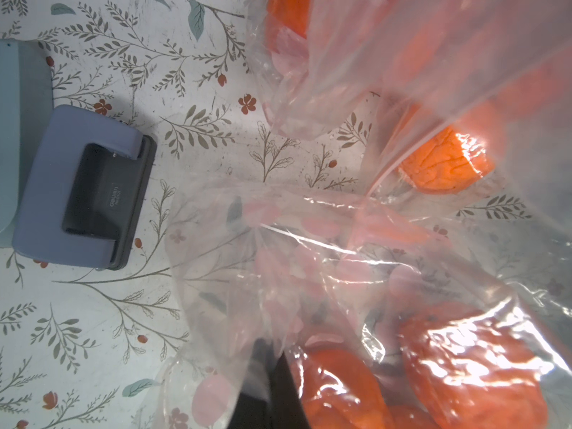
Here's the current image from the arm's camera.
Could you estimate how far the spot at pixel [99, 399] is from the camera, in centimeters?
17.6

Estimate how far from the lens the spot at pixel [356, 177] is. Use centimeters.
21.5

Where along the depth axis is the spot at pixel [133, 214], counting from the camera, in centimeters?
18.6

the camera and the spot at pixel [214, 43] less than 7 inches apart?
No

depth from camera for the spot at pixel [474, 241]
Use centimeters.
22.0

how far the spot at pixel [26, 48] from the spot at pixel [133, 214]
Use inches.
5.9

